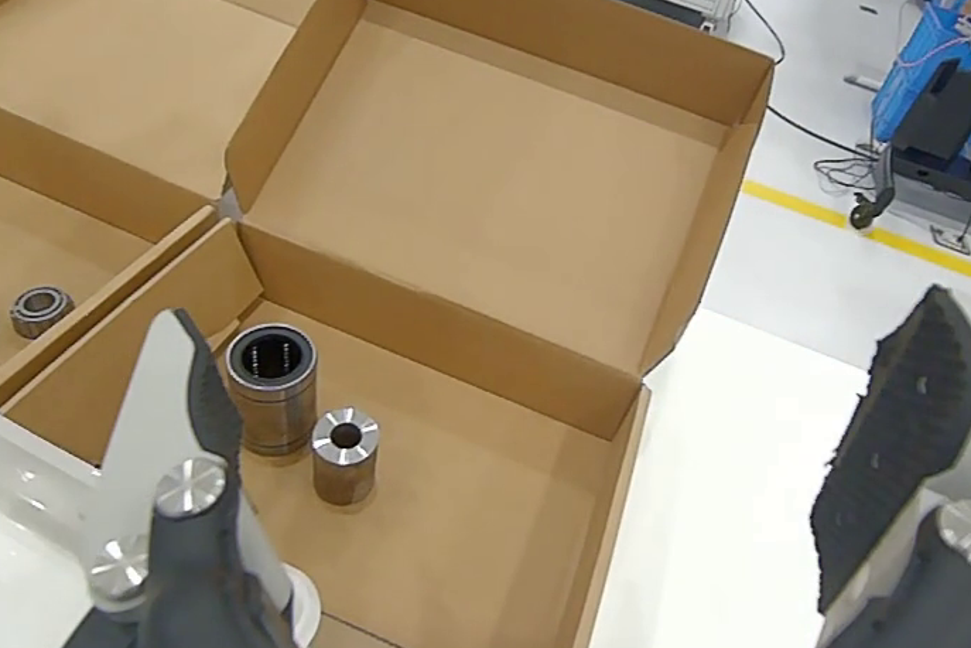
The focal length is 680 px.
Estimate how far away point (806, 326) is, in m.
1.611
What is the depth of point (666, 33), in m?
0.464
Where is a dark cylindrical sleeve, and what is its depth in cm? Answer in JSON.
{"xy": [269, 386], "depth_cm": 38.4}
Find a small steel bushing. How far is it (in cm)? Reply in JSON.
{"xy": [346, 452], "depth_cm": 38.9}
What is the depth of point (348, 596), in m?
0.382
